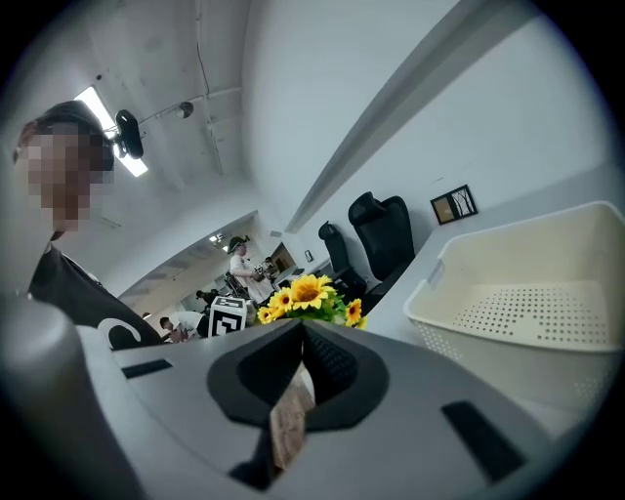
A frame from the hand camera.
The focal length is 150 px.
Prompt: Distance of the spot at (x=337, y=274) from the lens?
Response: about 1144 mm

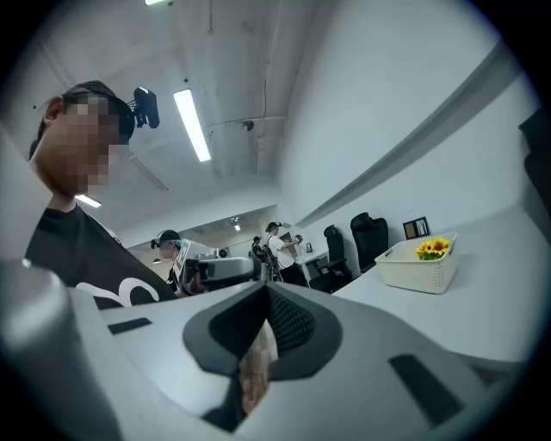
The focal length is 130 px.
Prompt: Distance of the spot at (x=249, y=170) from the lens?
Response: about 3346 mm

